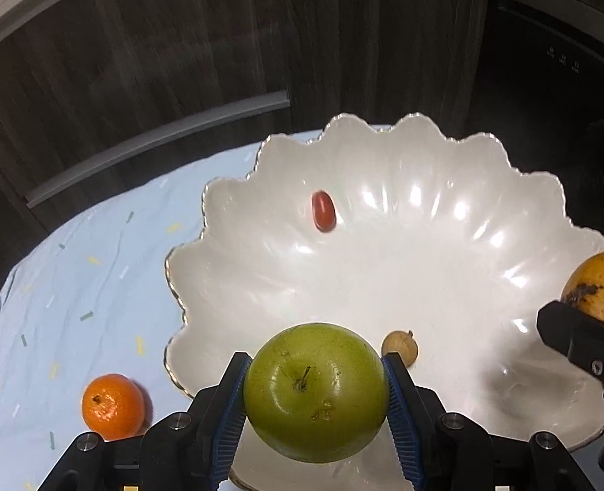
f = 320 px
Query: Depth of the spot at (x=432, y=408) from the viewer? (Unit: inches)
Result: Roughly 3.1 in from the viewpoint.
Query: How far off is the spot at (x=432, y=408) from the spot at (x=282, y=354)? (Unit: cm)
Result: About 4.7 cm.
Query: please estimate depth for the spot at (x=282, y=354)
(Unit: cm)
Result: Depth: 9.2 cm.
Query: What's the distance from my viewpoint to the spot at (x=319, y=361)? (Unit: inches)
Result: Estimated at 3.5 in.
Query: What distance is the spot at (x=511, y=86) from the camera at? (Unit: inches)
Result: Around 18.9 in.
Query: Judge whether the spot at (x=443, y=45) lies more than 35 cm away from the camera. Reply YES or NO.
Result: YES
